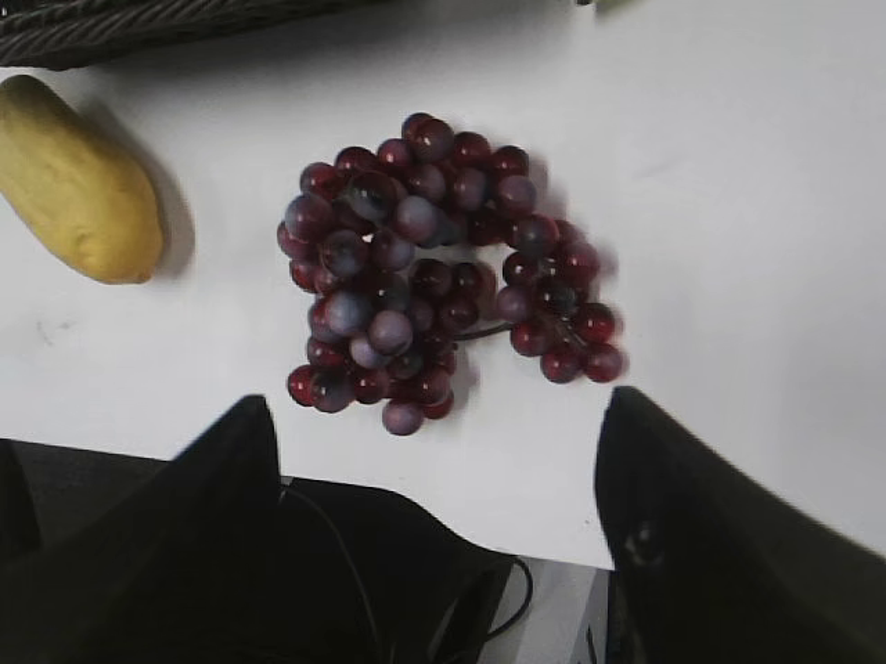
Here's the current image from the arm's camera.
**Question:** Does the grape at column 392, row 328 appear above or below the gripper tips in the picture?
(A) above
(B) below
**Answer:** A

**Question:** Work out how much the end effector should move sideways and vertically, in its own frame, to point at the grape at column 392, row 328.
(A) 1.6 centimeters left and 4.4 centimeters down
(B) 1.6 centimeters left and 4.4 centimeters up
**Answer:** A

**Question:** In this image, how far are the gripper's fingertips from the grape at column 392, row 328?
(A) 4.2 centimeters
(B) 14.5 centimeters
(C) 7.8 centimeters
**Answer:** B

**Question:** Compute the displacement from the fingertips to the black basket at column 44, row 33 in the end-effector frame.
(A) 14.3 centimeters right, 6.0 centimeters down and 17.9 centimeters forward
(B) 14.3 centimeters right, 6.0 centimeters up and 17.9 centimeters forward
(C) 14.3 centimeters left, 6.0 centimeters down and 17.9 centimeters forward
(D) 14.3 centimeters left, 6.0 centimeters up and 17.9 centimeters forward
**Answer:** D

